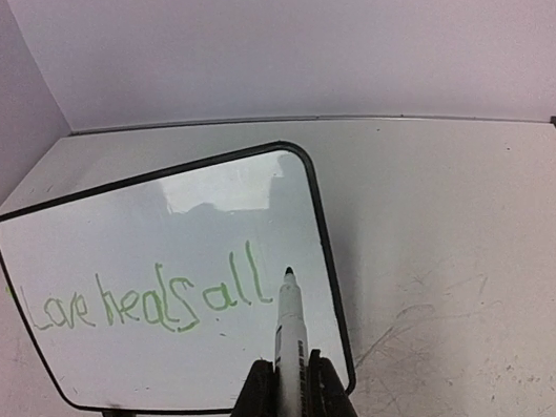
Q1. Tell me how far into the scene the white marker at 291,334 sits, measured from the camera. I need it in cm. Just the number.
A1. 10.5

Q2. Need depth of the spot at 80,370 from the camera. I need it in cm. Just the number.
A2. 28.2

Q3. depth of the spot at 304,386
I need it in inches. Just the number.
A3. 3.2

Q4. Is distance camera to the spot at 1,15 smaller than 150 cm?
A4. yep

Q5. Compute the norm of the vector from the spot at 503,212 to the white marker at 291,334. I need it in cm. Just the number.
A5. 39.2

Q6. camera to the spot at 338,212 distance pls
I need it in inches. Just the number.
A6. 17.7

